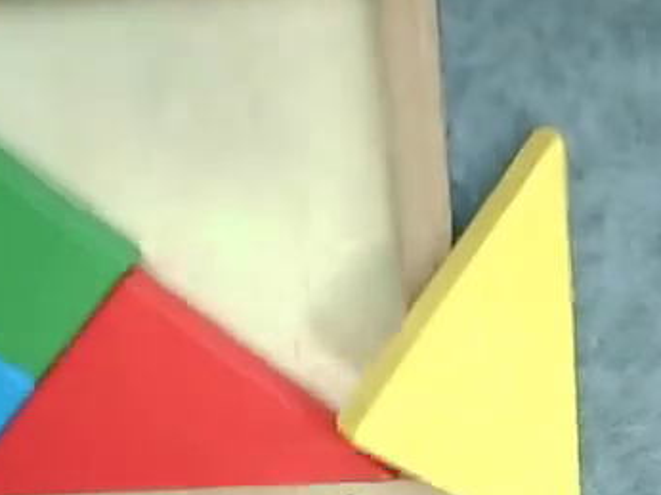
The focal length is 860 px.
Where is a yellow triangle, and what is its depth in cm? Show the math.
Position in the image: (467, 400)
Edge pixels: (385, 350), (574, 342)
Apparent span = sqrt((574 - 385)^2 + (350 - 342)^2) = 189 px
Real span: about 3.9 cm
Distance = focal length * real span / apparent span = 860 * 3.9 / 189 = 17.7 cm
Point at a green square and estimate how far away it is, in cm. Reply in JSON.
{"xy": [8, 257], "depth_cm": 16.6}
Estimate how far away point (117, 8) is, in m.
0.157
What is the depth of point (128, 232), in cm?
17.1
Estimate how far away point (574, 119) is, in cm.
16.1
